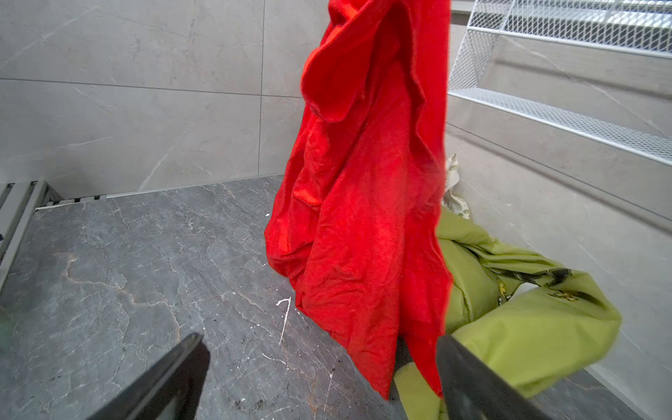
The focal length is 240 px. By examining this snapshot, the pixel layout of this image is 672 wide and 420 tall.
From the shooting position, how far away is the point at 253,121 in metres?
0.633

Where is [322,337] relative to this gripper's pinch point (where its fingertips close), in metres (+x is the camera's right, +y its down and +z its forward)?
(0.001, 0.121, 0.242)

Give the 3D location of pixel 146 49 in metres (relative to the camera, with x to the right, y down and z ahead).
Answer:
(-0.334, -0.287, 0.450)

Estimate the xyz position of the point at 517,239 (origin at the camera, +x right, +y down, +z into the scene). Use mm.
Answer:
(378, 55, 454)

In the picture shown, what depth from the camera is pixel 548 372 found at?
0.747 feet

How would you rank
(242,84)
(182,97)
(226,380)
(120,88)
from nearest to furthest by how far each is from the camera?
(226,380), (120,88), (182,97), (242,84)

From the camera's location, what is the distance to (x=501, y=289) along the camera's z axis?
0.408 meters

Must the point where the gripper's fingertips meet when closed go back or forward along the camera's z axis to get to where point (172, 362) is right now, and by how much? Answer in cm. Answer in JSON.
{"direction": "back", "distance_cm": 1.9}

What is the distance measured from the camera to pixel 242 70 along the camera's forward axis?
555 mm

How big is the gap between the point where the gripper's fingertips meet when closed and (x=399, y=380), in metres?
0.233

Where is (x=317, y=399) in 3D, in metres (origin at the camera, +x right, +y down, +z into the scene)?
(-0.005, 0.211, 0.278)

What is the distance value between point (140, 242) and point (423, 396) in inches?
18.20

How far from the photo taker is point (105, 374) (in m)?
0.260

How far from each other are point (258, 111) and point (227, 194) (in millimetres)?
229

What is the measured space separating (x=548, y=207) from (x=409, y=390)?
38.7cm

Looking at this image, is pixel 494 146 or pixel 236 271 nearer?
pixel 236 271

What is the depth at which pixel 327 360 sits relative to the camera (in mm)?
314

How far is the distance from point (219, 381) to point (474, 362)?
297 mm

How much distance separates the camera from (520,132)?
16.74 inches

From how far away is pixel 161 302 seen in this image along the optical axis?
13.05 inches

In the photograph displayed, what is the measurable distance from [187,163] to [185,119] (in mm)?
105

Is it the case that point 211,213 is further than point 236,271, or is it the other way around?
point 211,213

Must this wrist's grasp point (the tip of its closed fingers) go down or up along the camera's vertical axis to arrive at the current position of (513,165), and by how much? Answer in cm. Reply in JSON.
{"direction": "up", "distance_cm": 12.7}

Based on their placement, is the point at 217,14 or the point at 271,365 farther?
the point at 217,14

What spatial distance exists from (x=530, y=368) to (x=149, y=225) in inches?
22.62

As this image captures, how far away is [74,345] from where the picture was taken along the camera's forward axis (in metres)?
0.275

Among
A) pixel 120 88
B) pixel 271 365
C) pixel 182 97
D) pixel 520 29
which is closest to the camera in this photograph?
pixel 271 365
